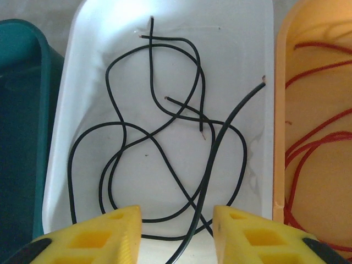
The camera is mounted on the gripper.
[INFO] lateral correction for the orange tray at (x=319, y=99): 12.7 cm to the right
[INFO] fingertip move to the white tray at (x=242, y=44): 6.3 cm to the right, 6.0 cm up, 15.4 cm forward
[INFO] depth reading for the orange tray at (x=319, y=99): 19.0 cm
